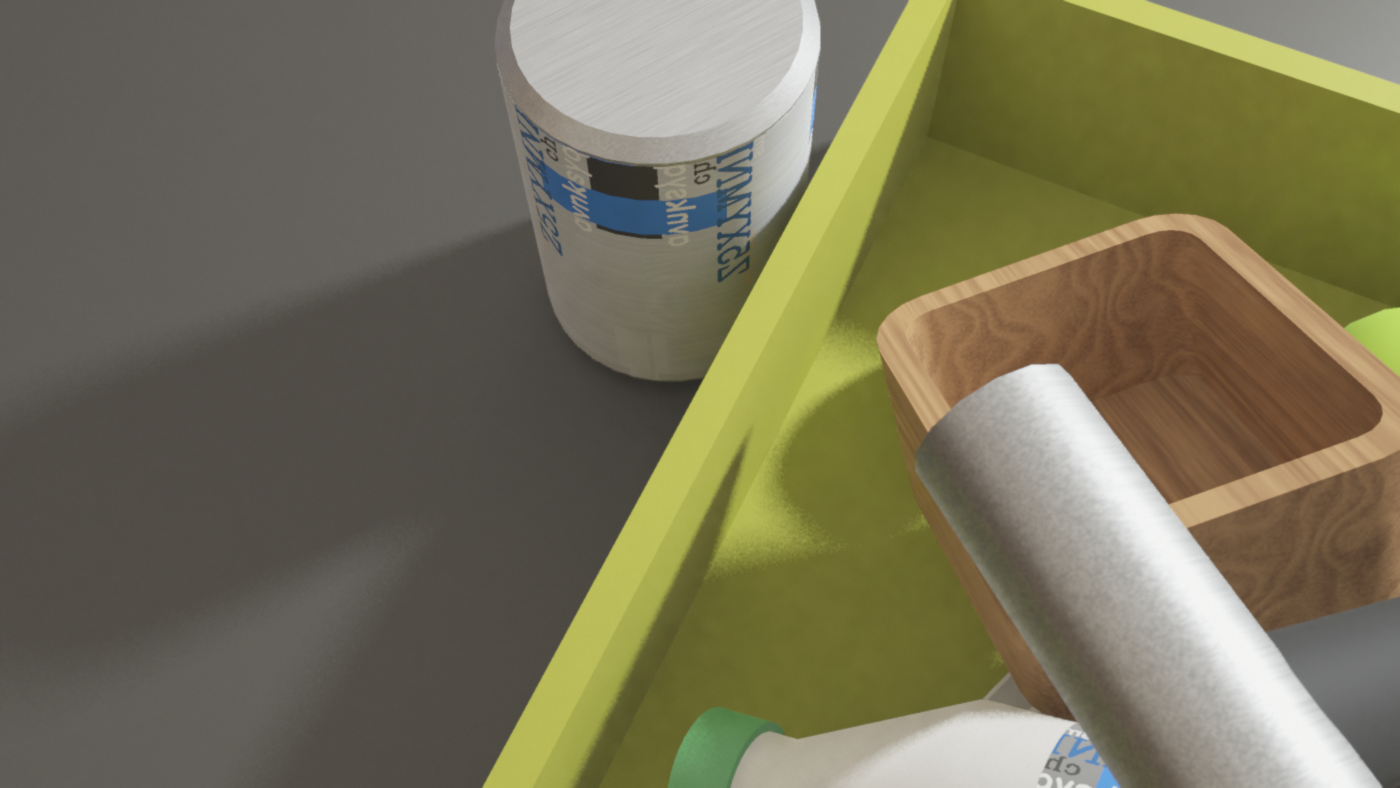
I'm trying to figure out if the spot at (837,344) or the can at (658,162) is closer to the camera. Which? the can at (658,162)
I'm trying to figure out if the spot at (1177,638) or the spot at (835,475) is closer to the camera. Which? the spot at (1177,638)
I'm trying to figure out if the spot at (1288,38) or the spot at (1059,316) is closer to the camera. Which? the spot at (1059,316)
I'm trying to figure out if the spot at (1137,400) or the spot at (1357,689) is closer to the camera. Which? the spot at (1357,689)
